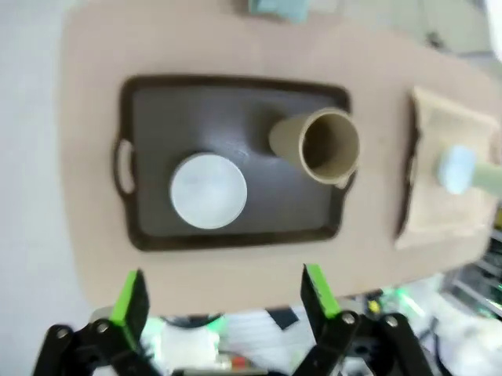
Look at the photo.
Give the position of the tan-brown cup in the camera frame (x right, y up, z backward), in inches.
[4.5, 3.2, -17.0]
